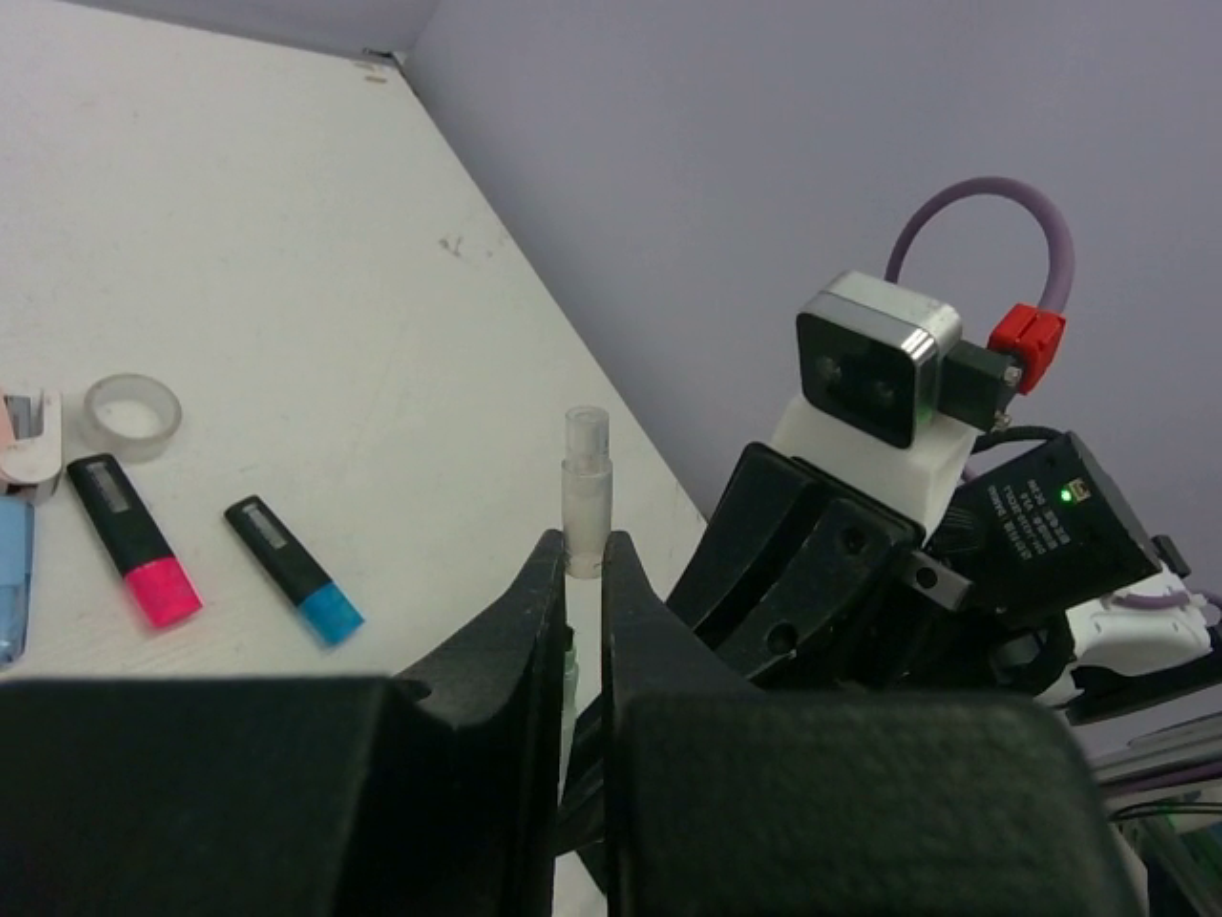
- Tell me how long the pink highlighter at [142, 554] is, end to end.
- 10.7cm
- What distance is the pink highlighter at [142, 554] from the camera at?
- 39.5cm
